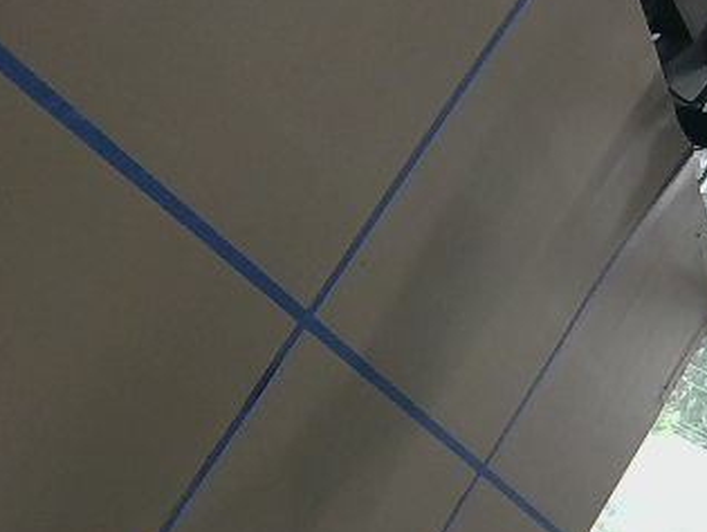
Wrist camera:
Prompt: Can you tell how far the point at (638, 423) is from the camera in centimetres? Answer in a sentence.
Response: The depth is 136.5 cm.

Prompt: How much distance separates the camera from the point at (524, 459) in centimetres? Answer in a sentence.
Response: The camera is 112.9 cm from the point at (524, 459).

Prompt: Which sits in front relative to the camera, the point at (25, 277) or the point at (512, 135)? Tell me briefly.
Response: The point at (25, 277), it seems.

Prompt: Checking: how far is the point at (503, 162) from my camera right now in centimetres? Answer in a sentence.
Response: That's 85.0 cm.

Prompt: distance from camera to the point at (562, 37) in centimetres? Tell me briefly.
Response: Somewhere near 83.6 cm.

